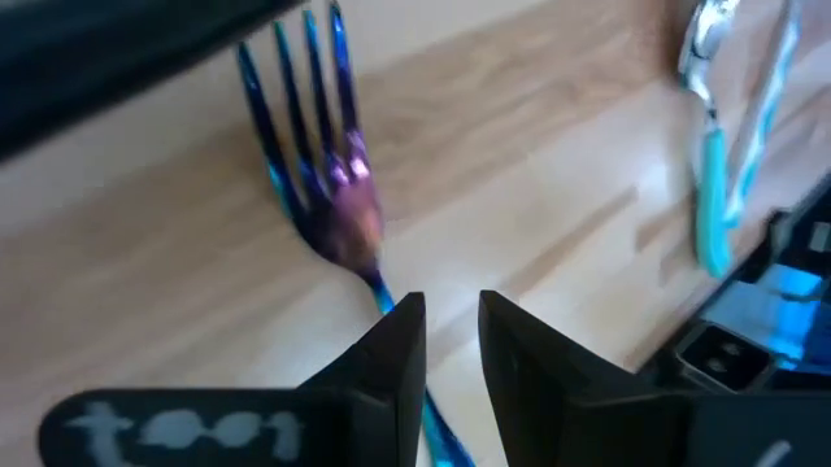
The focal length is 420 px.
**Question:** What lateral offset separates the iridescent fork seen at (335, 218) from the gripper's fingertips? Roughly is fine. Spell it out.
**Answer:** Left by three centimetres

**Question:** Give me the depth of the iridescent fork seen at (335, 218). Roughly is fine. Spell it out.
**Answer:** Eleven centimetres

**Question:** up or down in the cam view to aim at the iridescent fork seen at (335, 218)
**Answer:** Up

